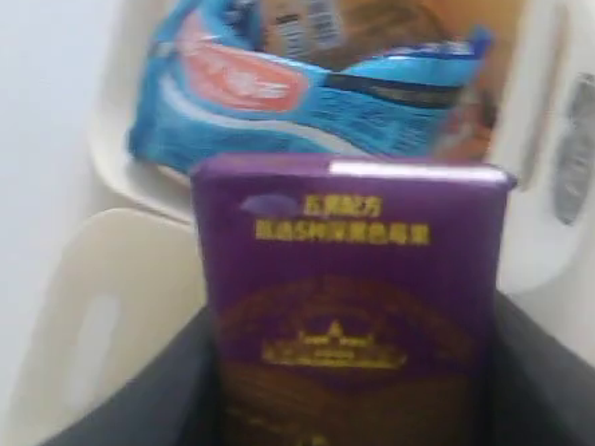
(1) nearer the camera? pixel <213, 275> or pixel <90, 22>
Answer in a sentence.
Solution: It's pixel <213, 275>.
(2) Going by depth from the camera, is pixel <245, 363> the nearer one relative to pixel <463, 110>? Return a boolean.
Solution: true
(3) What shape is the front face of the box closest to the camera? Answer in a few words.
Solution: Roughly rectangular.
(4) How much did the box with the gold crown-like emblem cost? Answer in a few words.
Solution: Can't tell from the photo.
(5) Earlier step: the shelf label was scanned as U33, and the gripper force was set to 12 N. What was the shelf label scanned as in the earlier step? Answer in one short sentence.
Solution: The shelf label was scanned as U33.
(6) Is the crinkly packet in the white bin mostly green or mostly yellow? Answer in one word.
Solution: Blue
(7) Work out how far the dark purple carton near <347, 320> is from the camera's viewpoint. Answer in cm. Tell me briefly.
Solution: Close to 9.6 centimetres.
